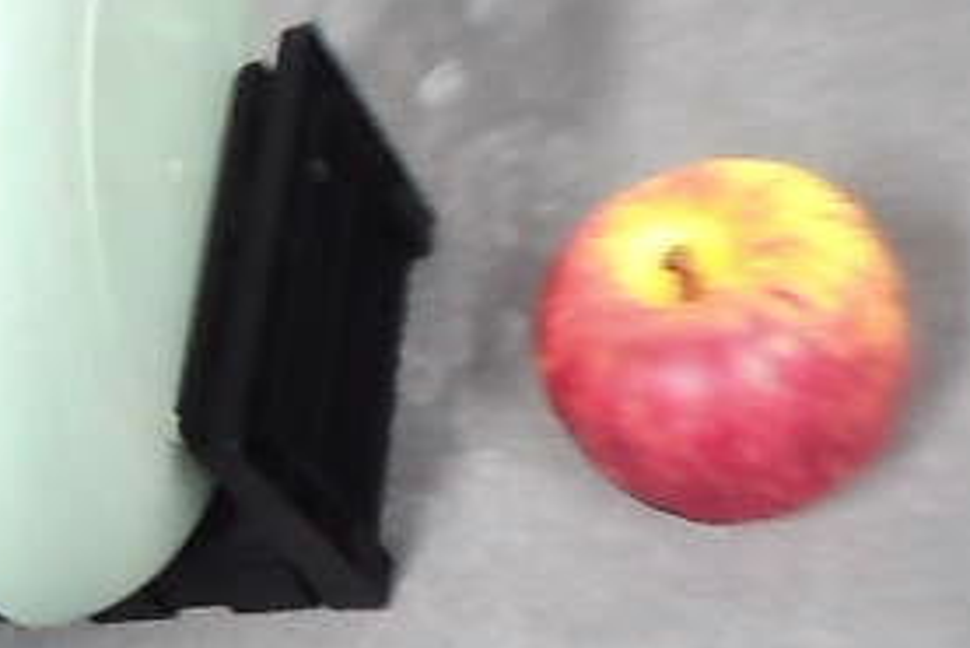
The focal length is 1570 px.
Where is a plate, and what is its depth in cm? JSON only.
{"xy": [36, 1], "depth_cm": 26.2}
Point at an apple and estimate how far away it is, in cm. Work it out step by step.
Location: (719, 316)
Edge pixels: (550, 401), (902, 283)
Size in pixels = sqrt((902 - 550)^2 + (401 - 283)^2) = 371 px
Physical size: about 7.3 cm
Distance = focal length * physical size / size in pixels = 1570 * 7.3 / 371 = 30.9 cm
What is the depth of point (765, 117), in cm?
40.2
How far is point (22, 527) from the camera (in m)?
0.289
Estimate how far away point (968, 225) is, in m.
0.365
